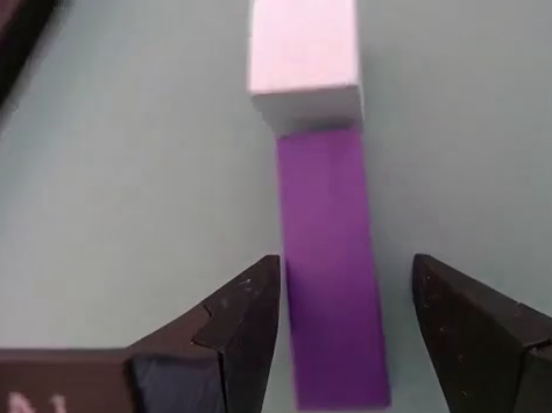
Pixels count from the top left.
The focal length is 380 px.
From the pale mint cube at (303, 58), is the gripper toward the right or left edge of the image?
Right.
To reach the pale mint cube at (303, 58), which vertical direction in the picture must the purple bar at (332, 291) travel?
Up.
